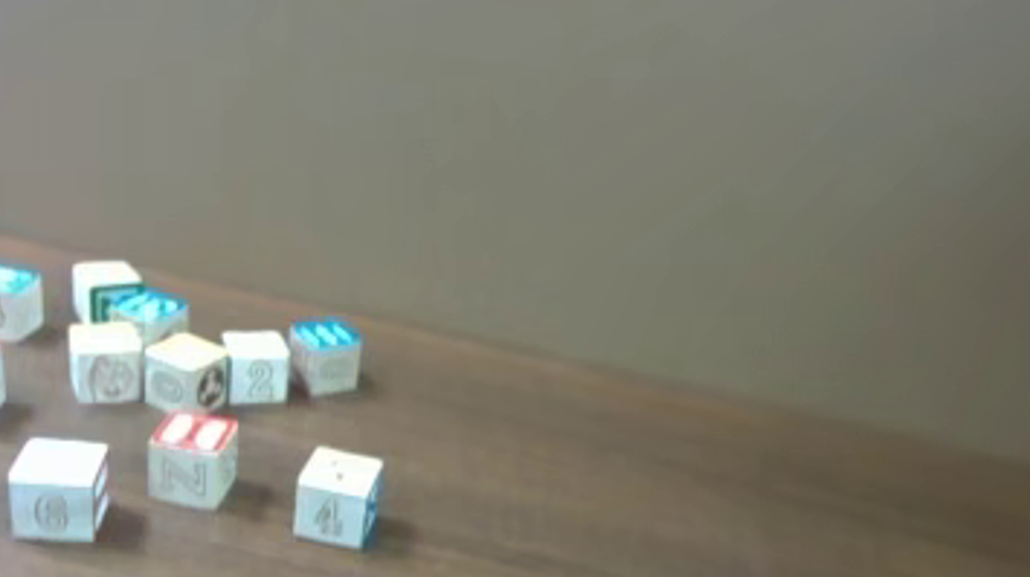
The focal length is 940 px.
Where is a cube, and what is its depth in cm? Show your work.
Location: (56, 476)
Edge pixels: (59, 439), (59, 540)
Apparent size = 540 - 439 = 101 px
Real size: about 4.1 cm
Distance from the camera = focal length * real size / apparent size = 940 * 4.1 / 101 = 38.2 cm
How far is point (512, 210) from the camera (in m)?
0.596
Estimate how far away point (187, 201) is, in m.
0.613
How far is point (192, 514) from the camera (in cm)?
40.7
